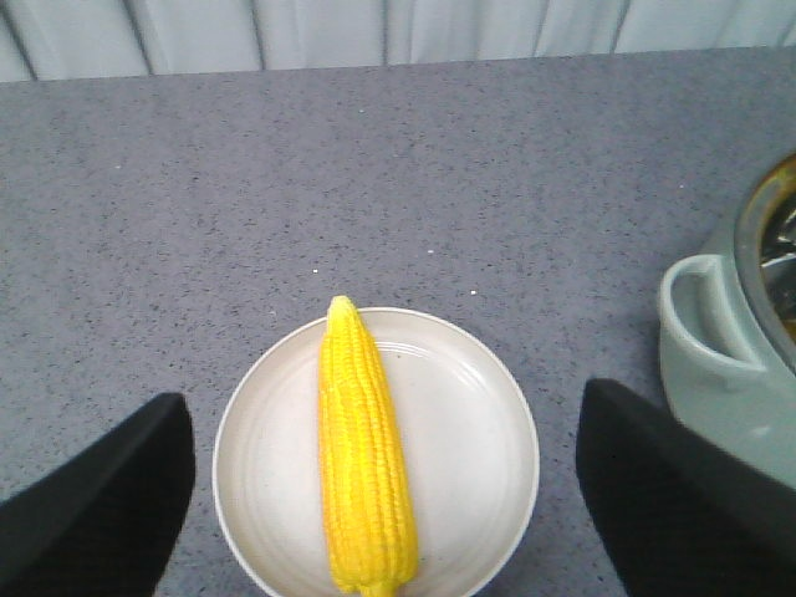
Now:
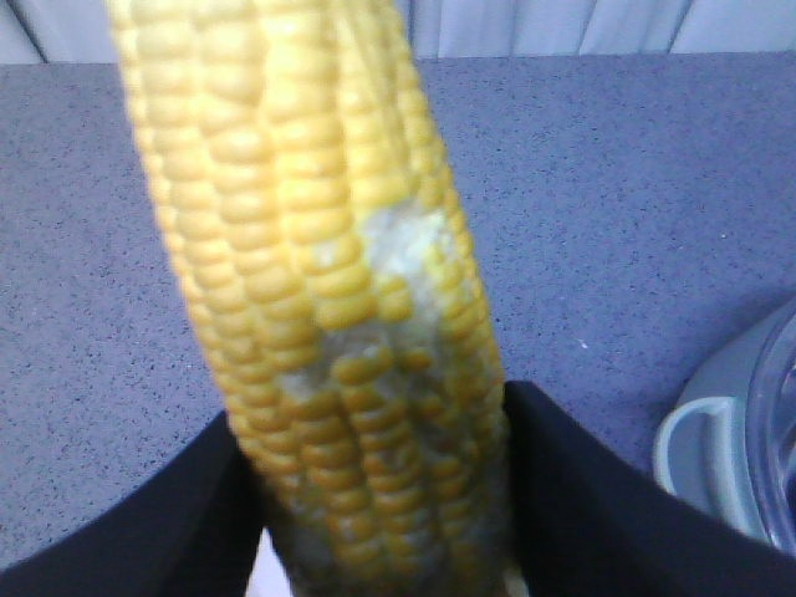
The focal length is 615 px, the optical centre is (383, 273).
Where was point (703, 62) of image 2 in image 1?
[642, 59]
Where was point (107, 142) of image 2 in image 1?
[101, 139]
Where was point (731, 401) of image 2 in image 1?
[719, 257]
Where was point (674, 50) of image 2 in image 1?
[617, 50]
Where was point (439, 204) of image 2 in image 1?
moved
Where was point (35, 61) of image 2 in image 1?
[24, 77]
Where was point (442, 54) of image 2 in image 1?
[414, 60]
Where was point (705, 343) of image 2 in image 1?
hidden
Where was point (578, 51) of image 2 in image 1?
[534, 54]
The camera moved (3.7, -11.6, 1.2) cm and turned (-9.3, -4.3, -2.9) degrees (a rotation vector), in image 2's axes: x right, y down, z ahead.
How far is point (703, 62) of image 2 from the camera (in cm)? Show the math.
Match in image 1: (642, 59)
Lens distortion: small
With the camera's turn undone = (642, 59) rotated by (9.3, 4.3, 2.9) degrees = (735, -55)
Disparity in y = -55 - 62 = -117 px
Pixels from centre = -55 - 273 = -328 px
Depth = (focal length × move down - pixels from centre × move ahead) / disparity = (615 × (-11.6) - (-328) × 1.2) / (-117) = (-7134 - (-393.6)) / (-117) = -6740.4 / (-117) = 57.6 cm
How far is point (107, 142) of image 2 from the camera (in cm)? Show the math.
Match in image 1: (101, 139)
Lens distortion: small
With the camera's turn undone = (101, 139) rotated by (9.3, 4.3, 2.9) degrees = (152, 22)
Disparity in y = 22 - 142 = -120 px
Pixels from centre = 22 - 273 = -251 px
Depth = (focal length × move down - pixels from centre × move ahead) / disparity = (615 × (-11.6) - (-251) × 1.2) / (-120) = (-7134 - (-301.2)) / (-120) = -6832.8 / (-120) = 56.9 cm
